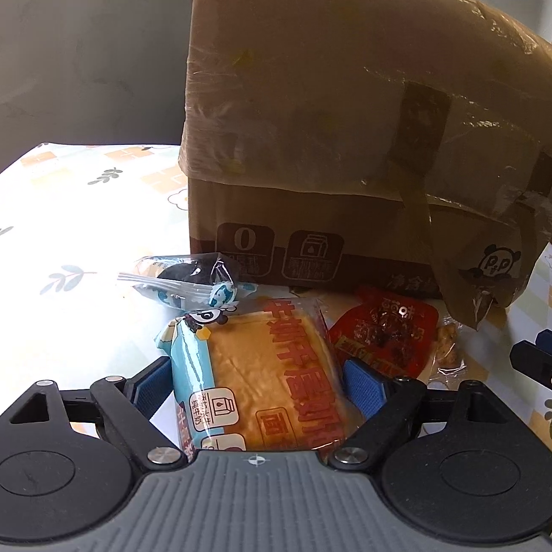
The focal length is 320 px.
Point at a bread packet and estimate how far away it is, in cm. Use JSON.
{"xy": [264, 382], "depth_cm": 11.5}
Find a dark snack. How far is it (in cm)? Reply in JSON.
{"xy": [189, 277], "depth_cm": 19.7}
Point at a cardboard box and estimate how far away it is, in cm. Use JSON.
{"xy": [349, 149], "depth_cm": 14.5}
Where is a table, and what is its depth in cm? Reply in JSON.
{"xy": [30, 255], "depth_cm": 22.1}
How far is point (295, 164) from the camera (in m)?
0.15
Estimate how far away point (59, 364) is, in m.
0.16
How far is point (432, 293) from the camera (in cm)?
22.3
